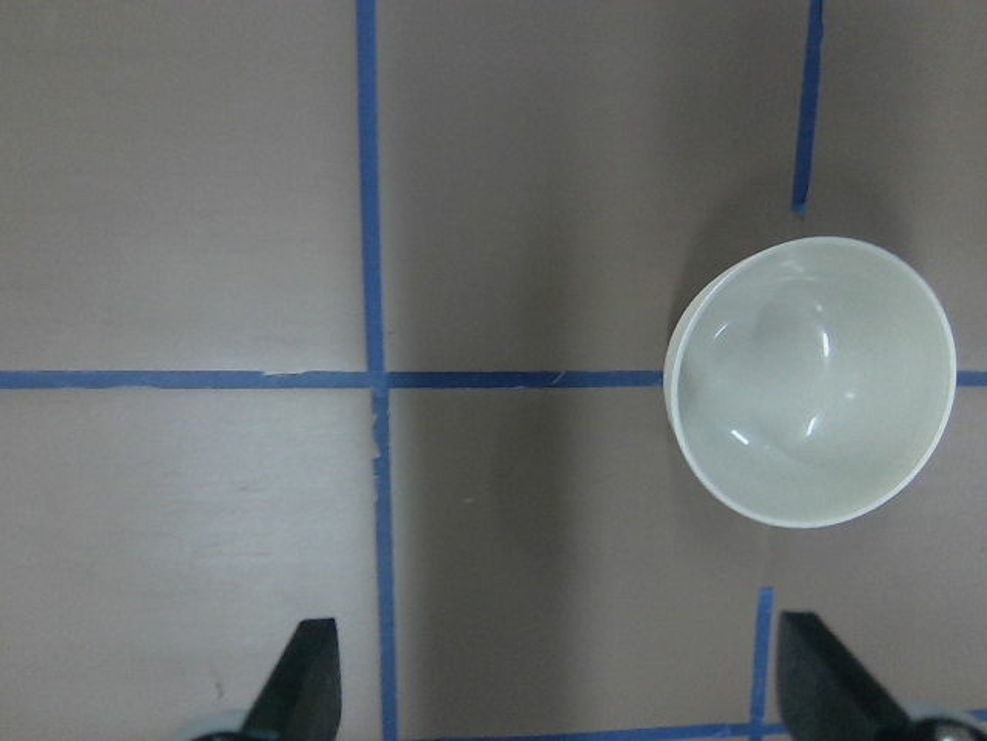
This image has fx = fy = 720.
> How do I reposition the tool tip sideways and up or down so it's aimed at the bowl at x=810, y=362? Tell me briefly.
Shift it 0.167 m right and 0.035 m up.
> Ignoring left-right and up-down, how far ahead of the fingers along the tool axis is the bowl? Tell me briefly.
Around 0.262 m to go.
